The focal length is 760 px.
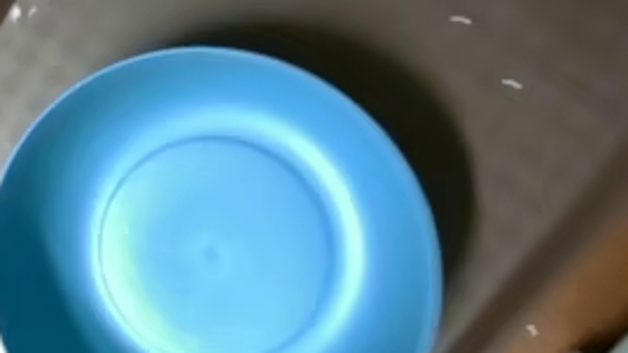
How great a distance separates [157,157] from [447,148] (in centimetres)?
13.7

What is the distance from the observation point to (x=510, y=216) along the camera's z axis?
0.377m

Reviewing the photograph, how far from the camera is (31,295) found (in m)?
0.347

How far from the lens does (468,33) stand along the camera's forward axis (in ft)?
1.198

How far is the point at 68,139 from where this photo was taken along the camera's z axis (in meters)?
0.336

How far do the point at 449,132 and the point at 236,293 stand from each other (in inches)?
5.00

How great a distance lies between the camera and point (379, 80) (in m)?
0.368

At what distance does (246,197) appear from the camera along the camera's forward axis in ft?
1.219

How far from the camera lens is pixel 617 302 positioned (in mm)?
382

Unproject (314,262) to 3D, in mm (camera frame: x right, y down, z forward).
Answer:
(-1, 42, 376)

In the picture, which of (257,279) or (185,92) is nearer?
(185,92)

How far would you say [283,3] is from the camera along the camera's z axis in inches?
14.30

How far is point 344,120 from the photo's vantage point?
0.344 metres

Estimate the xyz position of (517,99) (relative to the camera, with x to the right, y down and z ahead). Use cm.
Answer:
(9.0, -3.5, 36.9)

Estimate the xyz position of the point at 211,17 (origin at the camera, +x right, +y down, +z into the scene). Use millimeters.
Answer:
(-50, -76, 364)

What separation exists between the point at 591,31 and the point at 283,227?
0.533ft

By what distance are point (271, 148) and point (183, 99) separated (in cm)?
4.9

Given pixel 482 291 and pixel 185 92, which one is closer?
pixel 185 92

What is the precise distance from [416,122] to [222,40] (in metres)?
0.099

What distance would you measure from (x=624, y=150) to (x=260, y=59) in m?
0.170

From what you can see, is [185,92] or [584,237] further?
[584,237]
